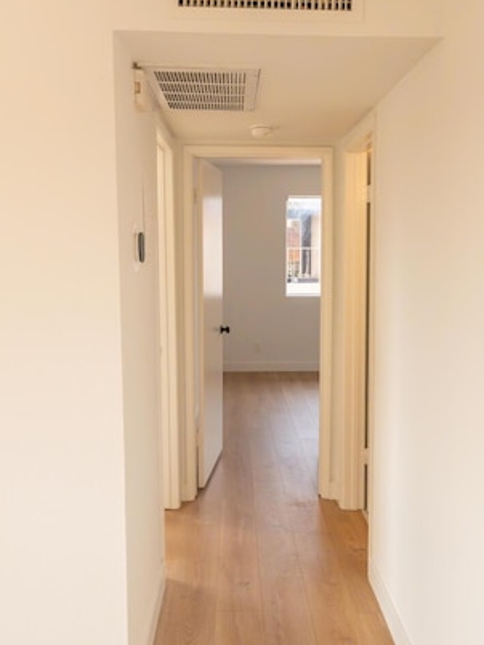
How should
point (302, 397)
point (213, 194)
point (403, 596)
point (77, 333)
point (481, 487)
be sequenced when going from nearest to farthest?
1. point (481, 487)
2. point (77, 333)
3. point (403, 596)
4. point (213, 194)
5. point (302, 397)

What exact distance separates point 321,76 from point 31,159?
1027 mm

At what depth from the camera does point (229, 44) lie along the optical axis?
1.72m

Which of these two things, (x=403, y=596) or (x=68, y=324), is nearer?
(x=68, y=324)

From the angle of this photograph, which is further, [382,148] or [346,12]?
[382,148]

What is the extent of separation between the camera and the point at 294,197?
685 centimetres

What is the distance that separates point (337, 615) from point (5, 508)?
1446 mm

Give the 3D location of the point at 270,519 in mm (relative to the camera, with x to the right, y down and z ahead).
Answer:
(161, 1094, 3331)

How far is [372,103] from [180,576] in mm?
2281

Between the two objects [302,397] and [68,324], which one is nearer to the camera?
[68,324]

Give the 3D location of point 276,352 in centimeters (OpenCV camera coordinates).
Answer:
(42, 35, 711)

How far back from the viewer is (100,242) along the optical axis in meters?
1.70

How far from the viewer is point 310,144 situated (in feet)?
11.0

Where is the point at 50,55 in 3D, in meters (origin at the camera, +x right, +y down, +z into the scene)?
(-0.53, -0.75, 1.64)

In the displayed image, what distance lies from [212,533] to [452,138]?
2359 millimetres

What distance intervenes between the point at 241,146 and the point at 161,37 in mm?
1639

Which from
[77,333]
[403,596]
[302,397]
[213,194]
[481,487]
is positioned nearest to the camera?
[481,487]

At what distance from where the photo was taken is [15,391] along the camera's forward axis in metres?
1.75

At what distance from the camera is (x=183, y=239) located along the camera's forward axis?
3.23 m

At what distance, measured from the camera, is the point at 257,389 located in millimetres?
6341

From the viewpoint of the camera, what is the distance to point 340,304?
327cm

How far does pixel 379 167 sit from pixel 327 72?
58cm

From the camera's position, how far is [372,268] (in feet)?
8.83
